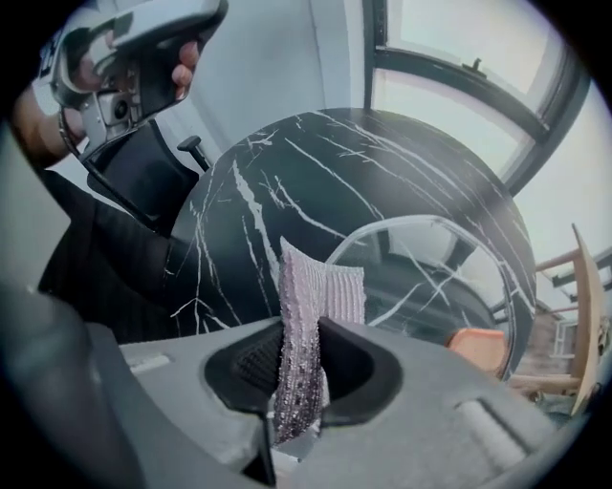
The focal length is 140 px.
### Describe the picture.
A fisheye view shows a gripper with ribbed pinkish fabric at its jaws, in front of a dark, white-veined marble-look table, with a person holding a device at the upper left and windows behind.

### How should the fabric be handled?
Grip it gently but firmly and move it slowly, so that the knit doesn't snag or stretch.

### Can you tell me whether the spot at (245, 281) or the spot at (421, 278) is closer to the camera?
That's the spot at (421, 278).

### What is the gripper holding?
It seems to be holding a strip of ribbed, pinkish-purple knitted fabric.

